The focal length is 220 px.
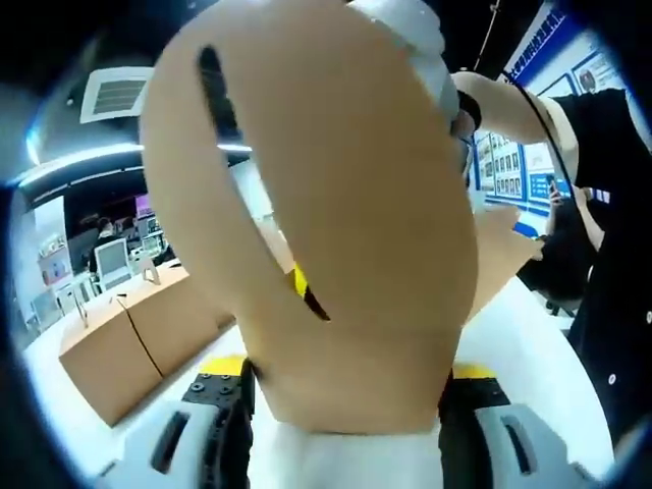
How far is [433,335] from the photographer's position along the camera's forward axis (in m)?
0.067

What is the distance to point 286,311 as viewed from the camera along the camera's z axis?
0.231 ft

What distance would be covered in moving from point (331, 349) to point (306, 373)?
0.81 inches

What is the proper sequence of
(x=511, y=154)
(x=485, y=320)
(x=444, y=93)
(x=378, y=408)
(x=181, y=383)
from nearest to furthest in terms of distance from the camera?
(x=444, y=93) < (x=378, y=408) < (x=181, y=383) < (x=485, y=320) < (x=511, y=154)

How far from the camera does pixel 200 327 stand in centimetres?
19.3

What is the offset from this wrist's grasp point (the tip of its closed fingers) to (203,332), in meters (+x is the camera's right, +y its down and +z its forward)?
(-0.154, 0.030, 0.073)

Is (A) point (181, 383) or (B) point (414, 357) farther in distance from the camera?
(A) point (181, 383)

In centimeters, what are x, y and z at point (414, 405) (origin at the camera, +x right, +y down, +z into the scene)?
(3.4, 6.9, 8.1)

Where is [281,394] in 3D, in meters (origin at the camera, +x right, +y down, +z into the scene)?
(-0.031, 0.068, 0.091)

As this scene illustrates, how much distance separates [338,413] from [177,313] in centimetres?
18.4

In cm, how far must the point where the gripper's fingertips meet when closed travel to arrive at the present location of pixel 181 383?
16.2

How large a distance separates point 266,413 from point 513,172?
3077 mm

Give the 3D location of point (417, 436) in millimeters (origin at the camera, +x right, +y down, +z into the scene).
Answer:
(45, 105, 91)

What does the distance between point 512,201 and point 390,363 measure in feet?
10.091

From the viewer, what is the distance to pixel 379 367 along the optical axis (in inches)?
2.97

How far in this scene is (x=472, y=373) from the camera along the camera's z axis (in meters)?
0.080

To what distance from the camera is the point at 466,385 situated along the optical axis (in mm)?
72

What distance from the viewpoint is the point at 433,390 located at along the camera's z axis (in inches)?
3.02

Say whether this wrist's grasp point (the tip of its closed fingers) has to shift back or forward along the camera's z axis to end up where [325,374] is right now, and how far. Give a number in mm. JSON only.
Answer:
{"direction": "back", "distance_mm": 43}

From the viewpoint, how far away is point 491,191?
2.794 metres

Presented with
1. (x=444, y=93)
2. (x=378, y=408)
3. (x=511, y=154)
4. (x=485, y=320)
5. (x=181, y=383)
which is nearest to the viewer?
(x=444, y=93)

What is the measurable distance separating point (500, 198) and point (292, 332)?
348.7cm

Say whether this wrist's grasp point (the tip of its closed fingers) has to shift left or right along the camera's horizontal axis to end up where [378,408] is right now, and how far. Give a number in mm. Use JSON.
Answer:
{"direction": "right", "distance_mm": 20}

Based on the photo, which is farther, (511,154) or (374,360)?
(511,154)

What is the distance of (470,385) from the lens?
0.071 metres

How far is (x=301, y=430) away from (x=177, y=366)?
15.3 centimetres

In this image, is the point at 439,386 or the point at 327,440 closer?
the point at 439,386
